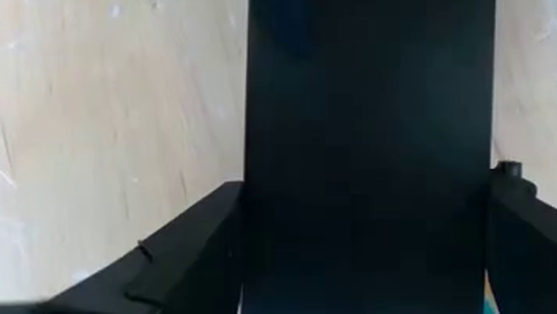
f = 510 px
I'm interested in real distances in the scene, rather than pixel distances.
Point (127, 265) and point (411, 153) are 5 centimeters apart.
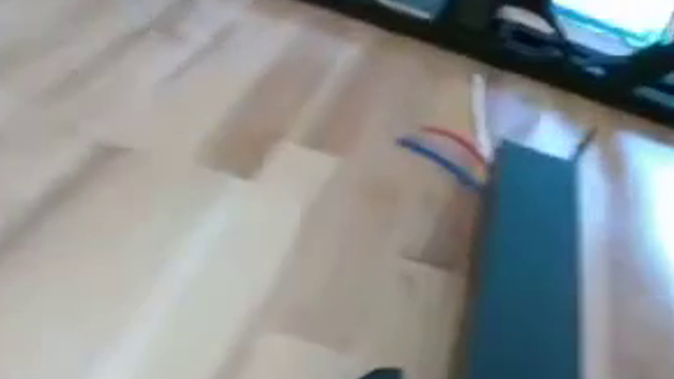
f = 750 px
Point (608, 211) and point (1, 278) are 36 centimeters apart.
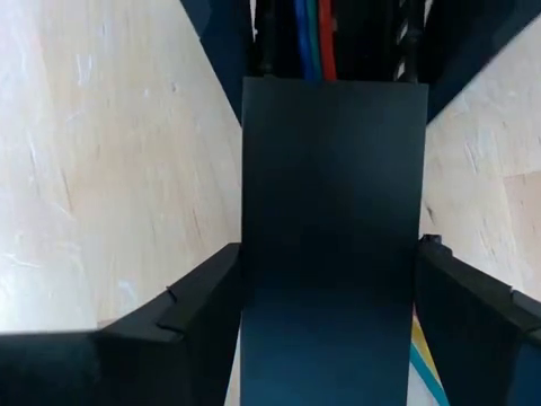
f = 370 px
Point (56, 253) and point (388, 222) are 13 centimeters apart.
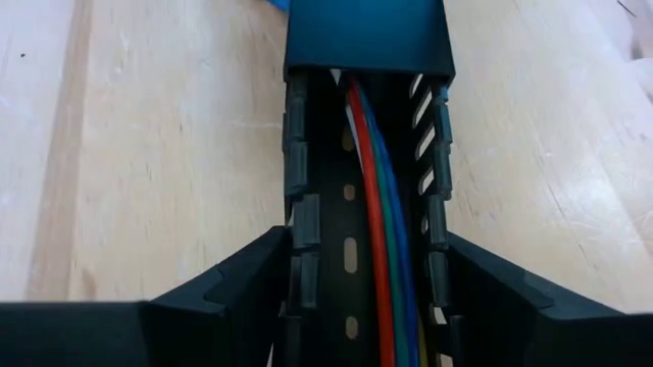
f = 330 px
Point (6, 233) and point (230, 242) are 8 centimeters apart.
